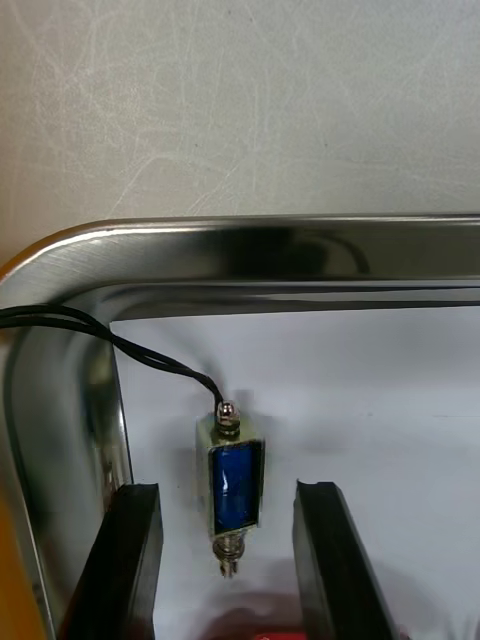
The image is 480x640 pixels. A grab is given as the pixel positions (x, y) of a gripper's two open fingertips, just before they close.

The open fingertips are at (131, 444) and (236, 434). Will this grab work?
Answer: No

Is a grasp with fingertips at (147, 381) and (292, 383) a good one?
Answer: No

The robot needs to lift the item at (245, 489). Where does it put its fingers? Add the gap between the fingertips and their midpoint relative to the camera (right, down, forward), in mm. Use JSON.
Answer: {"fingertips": [[169, 492], [301, 479]], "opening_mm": 39, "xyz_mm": [1, 51, 115]}

